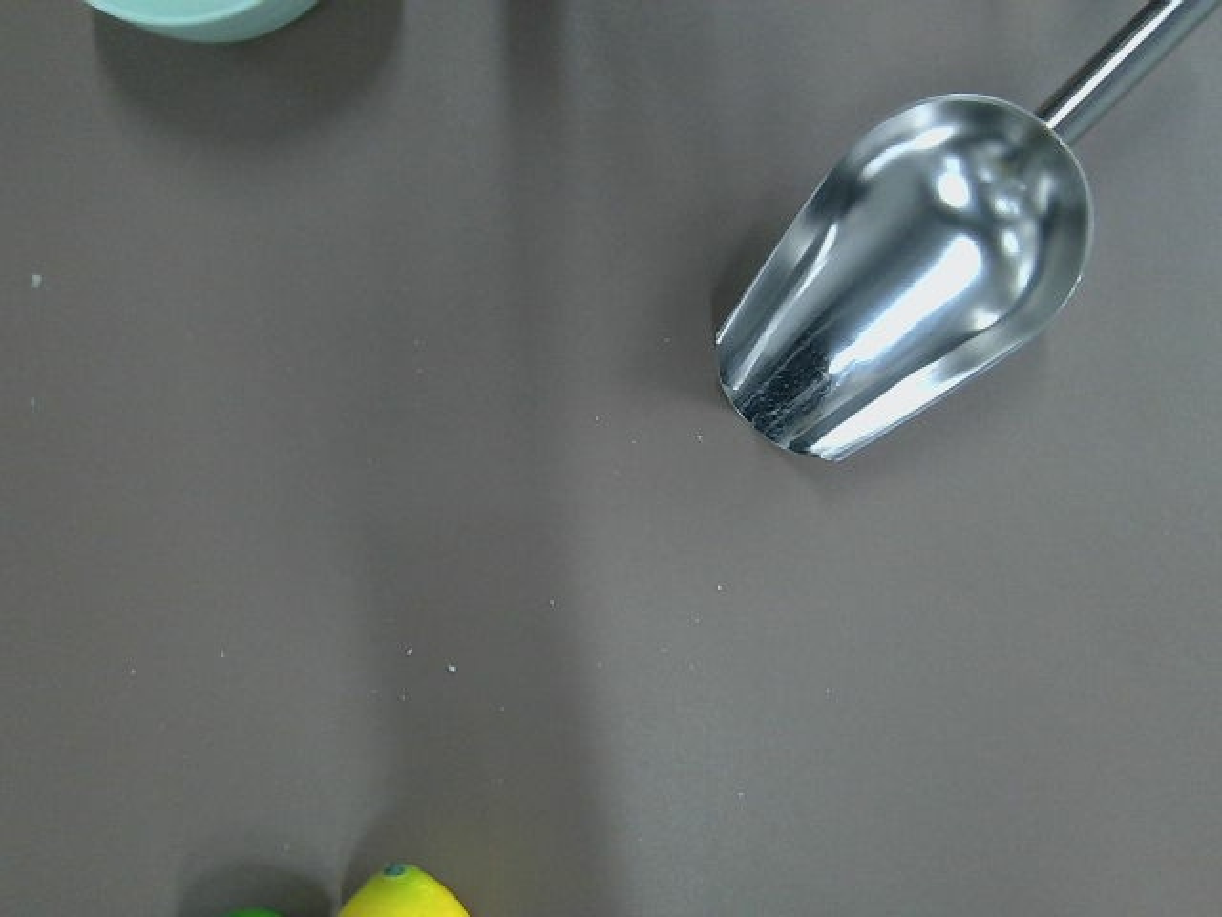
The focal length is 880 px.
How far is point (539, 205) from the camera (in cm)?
36.9
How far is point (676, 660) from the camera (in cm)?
36.9
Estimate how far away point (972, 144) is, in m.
0.327
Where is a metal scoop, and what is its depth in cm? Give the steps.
Location: (930, 256)
Opposite edges: (880, 124), (1074, 286)
Apparent size = √((1074 - 880)² + (286 - 124)²) = 253 px
Physical size ≈ 9.2 cm
Distance from the camera = focal length × physical size / apparent size = 880 × 9.2 / 253 = 32.0 cm
